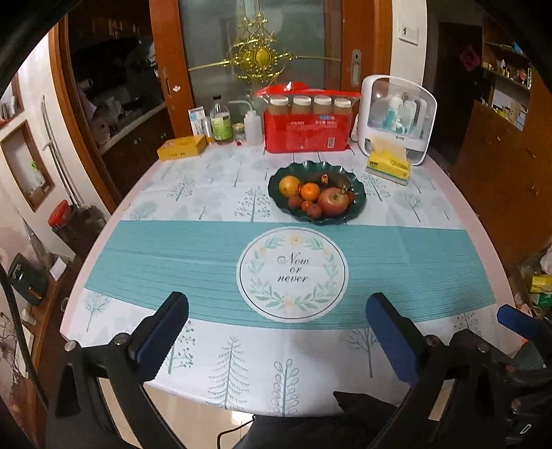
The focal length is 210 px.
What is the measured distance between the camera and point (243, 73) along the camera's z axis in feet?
2.09

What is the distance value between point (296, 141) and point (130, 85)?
2.34 metres

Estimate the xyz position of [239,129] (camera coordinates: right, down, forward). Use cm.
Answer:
(-13.0, -39.3, 72.0)

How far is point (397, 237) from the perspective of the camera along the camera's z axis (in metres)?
0.41

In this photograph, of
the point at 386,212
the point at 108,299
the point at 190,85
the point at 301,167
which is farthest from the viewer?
the point at 190,85

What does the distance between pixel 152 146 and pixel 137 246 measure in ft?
5.25

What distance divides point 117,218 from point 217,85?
2.036 ft

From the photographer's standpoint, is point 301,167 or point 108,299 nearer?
point 108,299

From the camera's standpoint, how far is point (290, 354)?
27.8 cm

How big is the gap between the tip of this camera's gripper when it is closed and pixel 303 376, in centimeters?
21.5

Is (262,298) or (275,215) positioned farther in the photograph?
(275,215)

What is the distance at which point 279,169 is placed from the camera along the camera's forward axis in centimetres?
55.5

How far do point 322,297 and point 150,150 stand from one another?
1.91m

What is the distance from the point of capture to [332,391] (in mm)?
235

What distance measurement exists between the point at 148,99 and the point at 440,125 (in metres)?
3.67

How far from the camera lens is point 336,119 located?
57.5 cm

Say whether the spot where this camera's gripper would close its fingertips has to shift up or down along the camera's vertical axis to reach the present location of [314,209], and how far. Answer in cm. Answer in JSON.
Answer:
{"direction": "up", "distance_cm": 8.5}

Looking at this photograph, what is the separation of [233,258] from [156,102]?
2.27 m

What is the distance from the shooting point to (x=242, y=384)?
0.25 meters

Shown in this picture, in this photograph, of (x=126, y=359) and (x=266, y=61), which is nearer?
(x=126, y=359)

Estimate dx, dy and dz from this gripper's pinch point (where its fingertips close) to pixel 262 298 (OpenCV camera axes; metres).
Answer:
(-0.021, 0.073, 0.214)

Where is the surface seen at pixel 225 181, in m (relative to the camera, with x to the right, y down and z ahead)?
(-0.139, -0.149, 0.580)

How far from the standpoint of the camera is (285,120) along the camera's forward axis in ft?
1.87

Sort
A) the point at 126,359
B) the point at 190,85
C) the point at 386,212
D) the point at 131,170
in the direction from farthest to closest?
the point at 131,170
the point at 190,85
the point at 386,212
the point at 126,359

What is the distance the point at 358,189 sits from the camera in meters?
0.50

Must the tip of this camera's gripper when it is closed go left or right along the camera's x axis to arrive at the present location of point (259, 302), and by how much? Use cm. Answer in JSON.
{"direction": "left", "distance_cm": 2.5}

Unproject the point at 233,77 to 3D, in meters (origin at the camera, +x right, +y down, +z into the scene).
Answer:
(-0.163, -0.611, 0.654)
